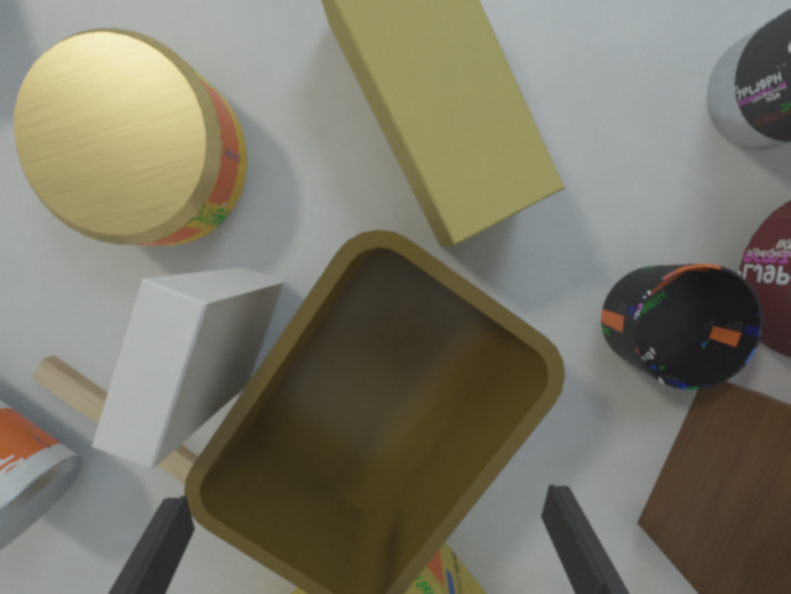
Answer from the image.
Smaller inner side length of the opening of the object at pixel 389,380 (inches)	3.3
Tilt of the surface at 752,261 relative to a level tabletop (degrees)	90
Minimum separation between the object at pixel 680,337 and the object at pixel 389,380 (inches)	1.7
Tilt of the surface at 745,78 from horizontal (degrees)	90
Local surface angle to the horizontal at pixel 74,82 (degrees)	0
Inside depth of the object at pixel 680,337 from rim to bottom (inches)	0.9
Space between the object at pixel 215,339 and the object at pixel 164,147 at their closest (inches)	0.9
